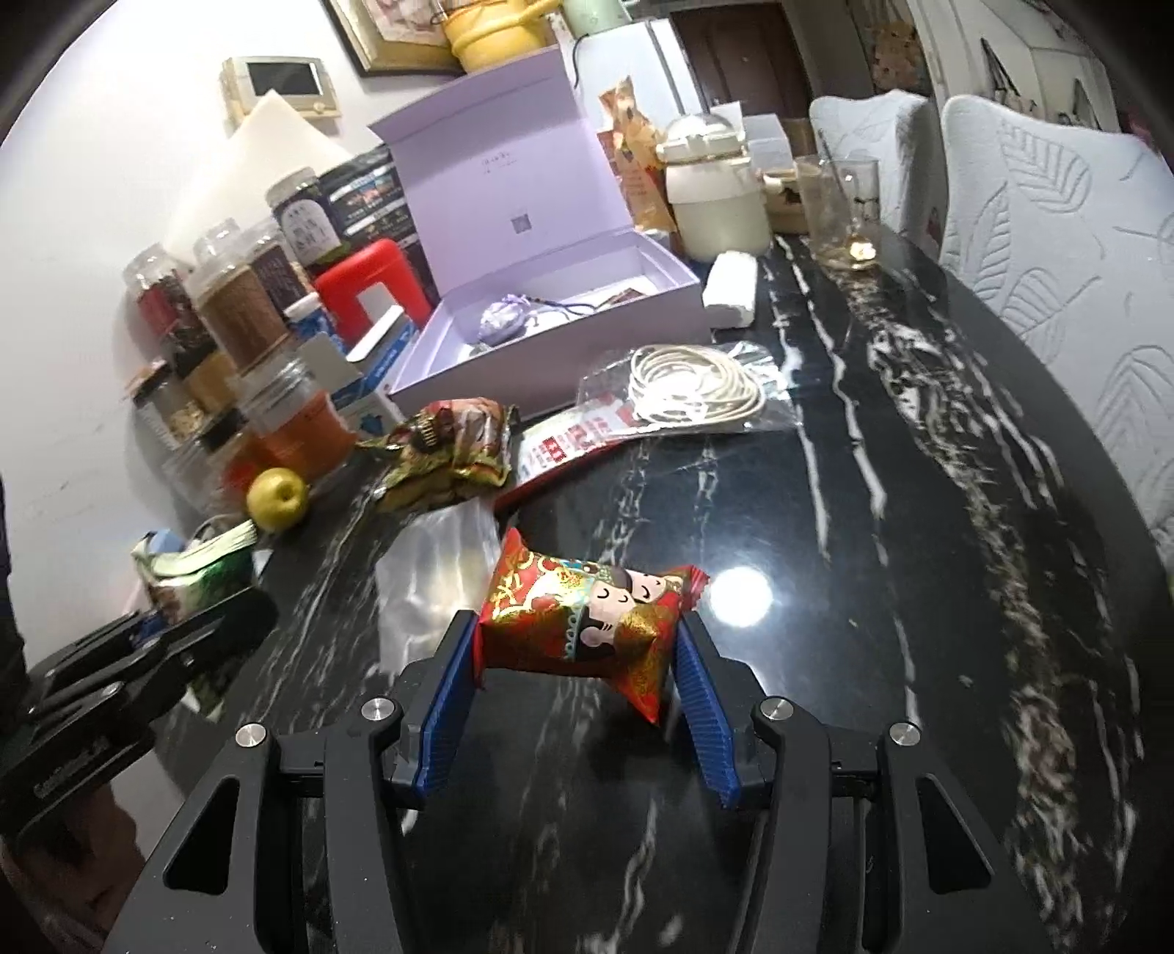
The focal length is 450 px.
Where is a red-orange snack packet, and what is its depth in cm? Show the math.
Location: (564, 617)
Opposite edges: (486, 601), (672, 644)
Apparent size = √((672 - 486)² + (644 - 601)²) = 191 px
Physical size ≈ 4.8 cm
Depth = focal length · physical size / apparent size = 450 · 4.8 / 191 = 11.3 cm
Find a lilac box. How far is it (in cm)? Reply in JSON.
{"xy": [511, 190], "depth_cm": 39.7}
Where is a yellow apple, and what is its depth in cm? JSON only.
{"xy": [279, 494], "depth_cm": 30.3}
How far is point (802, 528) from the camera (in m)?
0.178
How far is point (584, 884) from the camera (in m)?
0.109
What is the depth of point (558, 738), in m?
0.152
